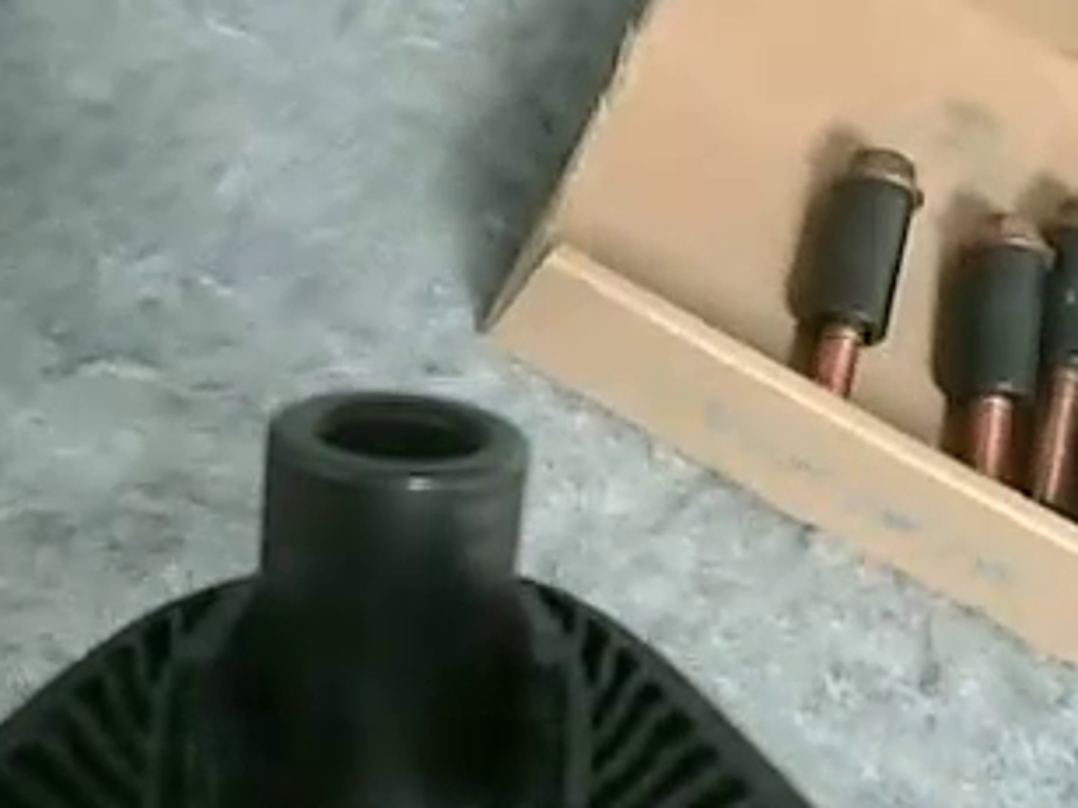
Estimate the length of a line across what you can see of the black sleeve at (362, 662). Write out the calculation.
Actual size ≈ 2.5 cm
Edge pixels: (208, 662), (558, 662)
Size in pixels = 558 − 208 = 350 px
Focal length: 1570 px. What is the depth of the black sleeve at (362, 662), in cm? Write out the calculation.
Depth = focal length × actual size / size in pixels = 1570 × 2.5 / 350 = 11.2 cm
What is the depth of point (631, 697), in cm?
11.0
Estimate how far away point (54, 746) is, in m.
0.101
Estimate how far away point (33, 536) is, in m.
0.300
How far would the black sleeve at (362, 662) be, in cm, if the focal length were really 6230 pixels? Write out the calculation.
Depth = focal length × actual size / size in pixels = 6230 × 2.5 / 350 = 44.5 cm
